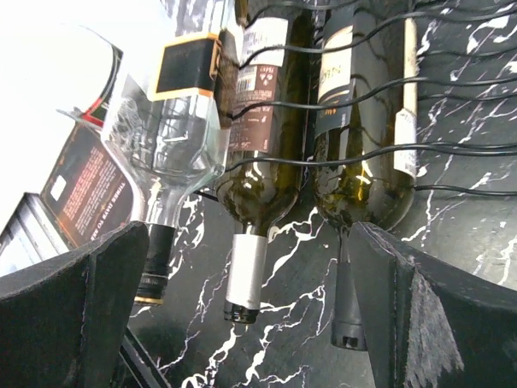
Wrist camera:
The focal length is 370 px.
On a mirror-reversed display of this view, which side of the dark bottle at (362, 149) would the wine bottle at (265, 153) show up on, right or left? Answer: Right.
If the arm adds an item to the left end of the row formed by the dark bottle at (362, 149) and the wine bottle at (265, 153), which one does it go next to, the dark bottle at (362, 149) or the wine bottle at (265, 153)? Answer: The wine bottle.
